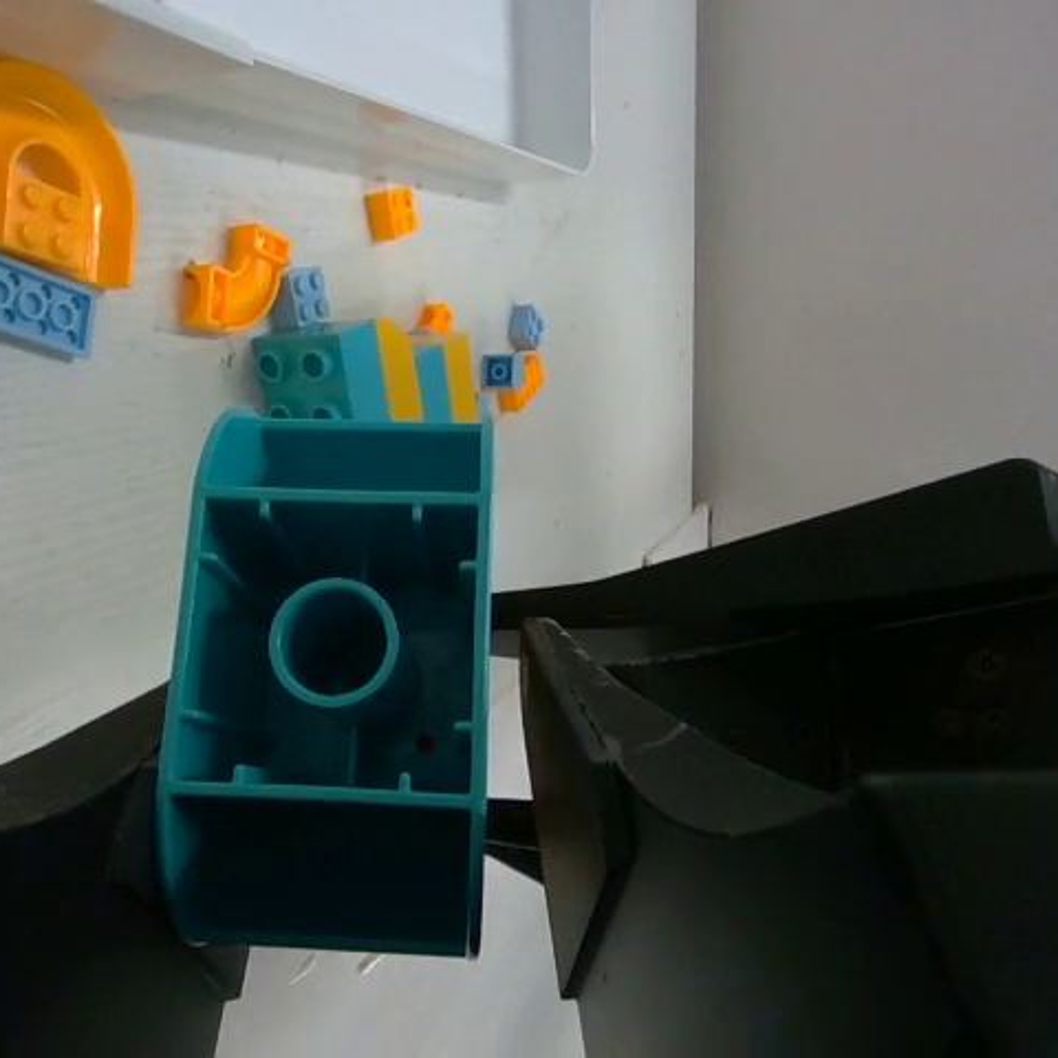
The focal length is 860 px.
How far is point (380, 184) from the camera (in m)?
0.303
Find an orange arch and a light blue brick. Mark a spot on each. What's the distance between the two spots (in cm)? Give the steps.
Orange arch: at (23, 175), depth: about 18.1 cm
Light blue brick: at (14, 298), depth: about 18.3 cm
Gap across the image: about 2.6 cm
Depth gap = 18.3 - 18.1 = 0.2 cm
Straight-line distance = sqrt(gap across the image^2 + depth gap^2) = sqrt(2.6^2 + 0.2^2) = 2.6 cm
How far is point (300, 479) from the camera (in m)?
0.112
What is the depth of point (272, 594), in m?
0.112
